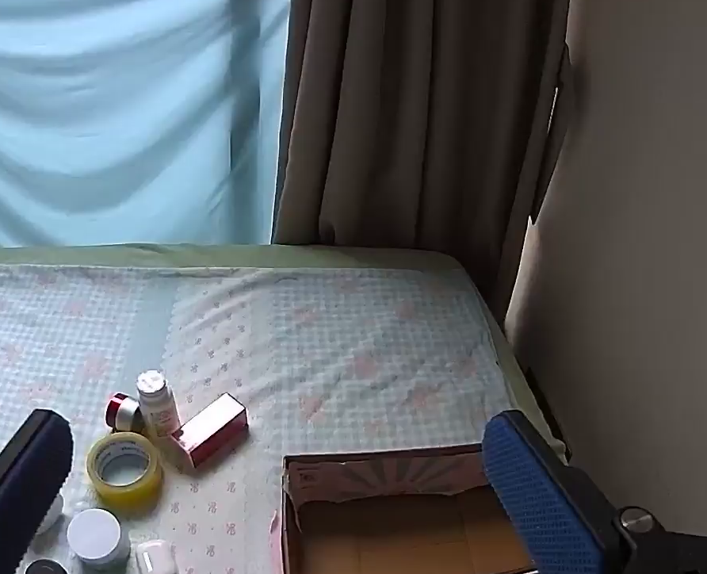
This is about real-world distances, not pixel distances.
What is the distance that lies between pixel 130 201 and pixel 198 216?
0.186m

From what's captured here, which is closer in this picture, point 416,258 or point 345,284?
point 345,284

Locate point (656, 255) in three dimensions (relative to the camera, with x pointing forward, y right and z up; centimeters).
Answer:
(66.8, 49.0, 4.6)

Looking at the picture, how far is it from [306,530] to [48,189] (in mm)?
1082

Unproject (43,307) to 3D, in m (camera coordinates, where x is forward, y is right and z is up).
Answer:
(0.786, -0.584, -0.042)

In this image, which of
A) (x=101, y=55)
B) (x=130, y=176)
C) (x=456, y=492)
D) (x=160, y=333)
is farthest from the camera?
(x=130, y=176)

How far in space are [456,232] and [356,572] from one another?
0.812 m

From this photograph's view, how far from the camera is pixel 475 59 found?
89.8cm

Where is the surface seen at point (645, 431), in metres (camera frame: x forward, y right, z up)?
(0.670, 0.489, -0.233)

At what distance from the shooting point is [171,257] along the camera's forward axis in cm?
95.0

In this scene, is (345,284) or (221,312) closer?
(221,312)

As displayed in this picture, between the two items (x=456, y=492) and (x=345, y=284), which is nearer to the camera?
(x=456, y=492)

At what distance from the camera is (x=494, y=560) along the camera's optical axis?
521 millimetres

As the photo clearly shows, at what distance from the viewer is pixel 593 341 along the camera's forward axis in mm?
838

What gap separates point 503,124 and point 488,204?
0.594 feet

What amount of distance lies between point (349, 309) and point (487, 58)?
57.8 centimetres

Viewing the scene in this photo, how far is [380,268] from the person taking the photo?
0.991 metres

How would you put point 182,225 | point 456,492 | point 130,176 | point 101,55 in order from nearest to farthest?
point 456,492, point 101,55, point 130,176, point 182,225

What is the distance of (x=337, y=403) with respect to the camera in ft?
2.340

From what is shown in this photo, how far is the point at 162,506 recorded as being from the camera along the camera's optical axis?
0.541 meters

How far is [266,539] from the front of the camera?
20.89 inches

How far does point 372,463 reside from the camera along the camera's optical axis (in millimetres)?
538

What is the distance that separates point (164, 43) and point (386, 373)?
85.6 centimetres
